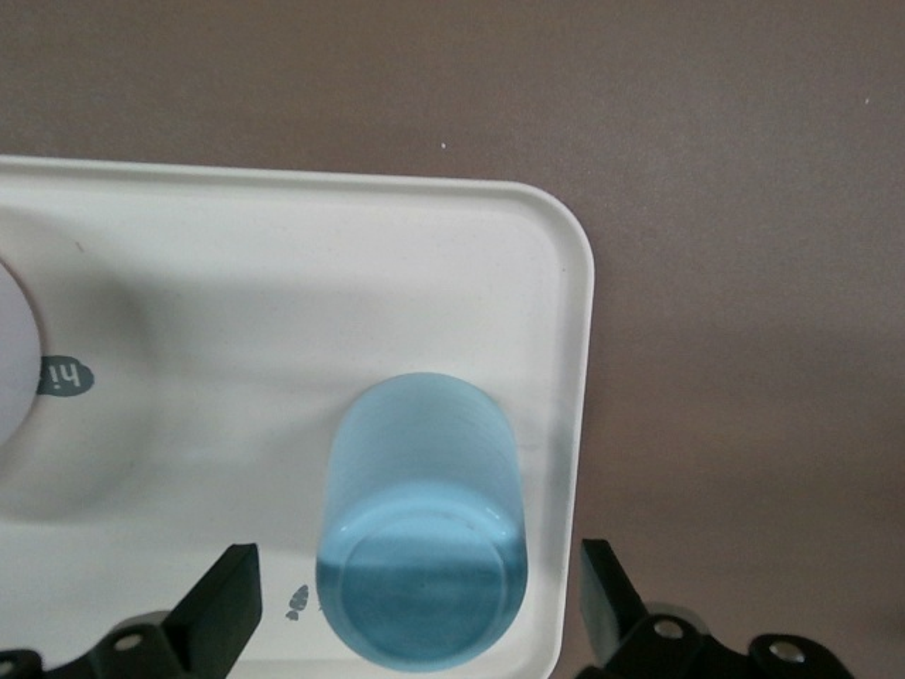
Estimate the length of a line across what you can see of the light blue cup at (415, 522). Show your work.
Real size ≈ 5.1 cm
Opposite edges: (324, 522), (522, 522)
Apparent size = 522 − 324 = 198 px
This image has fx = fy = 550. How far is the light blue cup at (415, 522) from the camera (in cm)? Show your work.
Distance = focal length × real size ÷ apparent size = 550 × 5.1 ÷ 198 = 14.2 cm
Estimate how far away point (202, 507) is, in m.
0.217
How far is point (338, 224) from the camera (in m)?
0.201
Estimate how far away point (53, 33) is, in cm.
18.5
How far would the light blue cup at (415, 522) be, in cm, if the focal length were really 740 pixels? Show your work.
Distance = focal length × real size ÷ apparent size = 740 × 5.1 ÷ 198 = 19.1 cm
